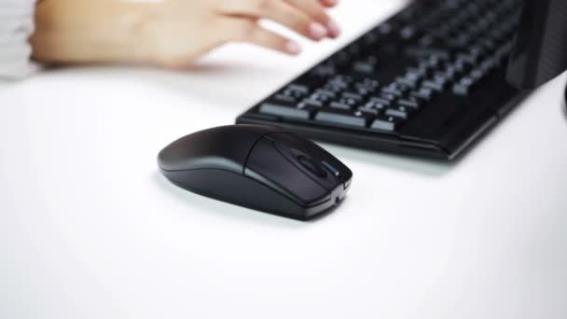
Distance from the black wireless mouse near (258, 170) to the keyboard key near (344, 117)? Approx. 9.2 centimeters
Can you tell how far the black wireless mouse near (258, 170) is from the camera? Approx. 57.1 centimeters
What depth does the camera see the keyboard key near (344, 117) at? Approx. 64.3 centimeters
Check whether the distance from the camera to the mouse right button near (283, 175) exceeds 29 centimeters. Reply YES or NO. YES
